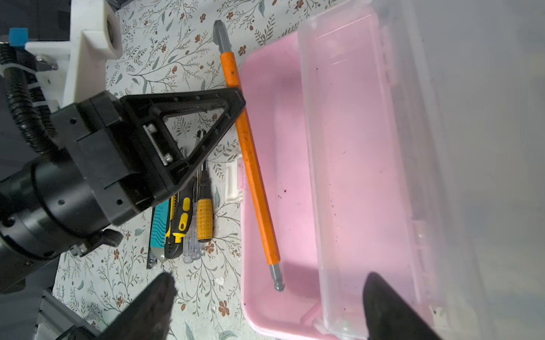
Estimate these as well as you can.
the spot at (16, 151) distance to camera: 57.0 centimeters
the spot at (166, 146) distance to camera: 16.4 centimeters
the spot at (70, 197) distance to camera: 14.4 centimeters
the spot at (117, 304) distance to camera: 46.7 centimeters
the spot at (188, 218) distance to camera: 36.1 centimeters
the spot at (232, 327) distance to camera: 33.3 centimeters
